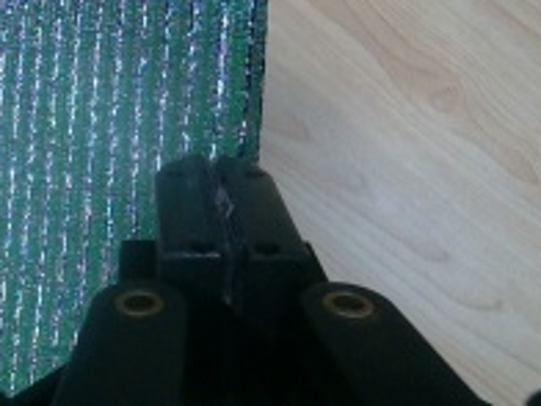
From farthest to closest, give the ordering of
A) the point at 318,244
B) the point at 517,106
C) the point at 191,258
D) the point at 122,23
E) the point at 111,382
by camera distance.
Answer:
1. the point at 517,106
2. the point at 318,244
3. the point at 122,23
4. the point at 191,258
5. the point at 111,382

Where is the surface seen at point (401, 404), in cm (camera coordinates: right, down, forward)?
(1.2, 1.9, 6.0)

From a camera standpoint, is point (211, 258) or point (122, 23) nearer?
point (211, 258)

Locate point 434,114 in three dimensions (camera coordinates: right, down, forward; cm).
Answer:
(7.4, -4.2, 30.0)

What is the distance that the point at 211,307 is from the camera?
8.2 centimetres

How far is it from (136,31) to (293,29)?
0.16 m

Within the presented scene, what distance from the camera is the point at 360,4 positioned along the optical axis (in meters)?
0.29

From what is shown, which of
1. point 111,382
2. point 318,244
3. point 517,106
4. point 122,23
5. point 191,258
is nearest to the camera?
point 111,382

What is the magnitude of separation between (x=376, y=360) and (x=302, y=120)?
0.724 feet

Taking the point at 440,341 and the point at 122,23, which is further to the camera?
the point at 440,341

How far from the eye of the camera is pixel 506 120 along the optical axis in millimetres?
311

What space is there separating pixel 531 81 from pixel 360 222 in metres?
0.11

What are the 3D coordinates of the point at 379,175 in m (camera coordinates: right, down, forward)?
(0.048, -0.013, 0.290)

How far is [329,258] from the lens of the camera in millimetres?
280

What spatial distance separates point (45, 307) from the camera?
0.485ft

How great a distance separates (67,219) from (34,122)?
3.0cm

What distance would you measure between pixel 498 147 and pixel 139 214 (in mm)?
223

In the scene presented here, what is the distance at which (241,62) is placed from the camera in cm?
11.8

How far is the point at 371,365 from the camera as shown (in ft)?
0.22

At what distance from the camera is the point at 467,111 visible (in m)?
0.30

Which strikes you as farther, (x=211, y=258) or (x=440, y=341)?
(x=440, y=341)

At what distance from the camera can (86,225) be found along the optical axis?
0.462ft

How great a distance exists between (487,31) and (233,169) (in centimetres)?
24.1
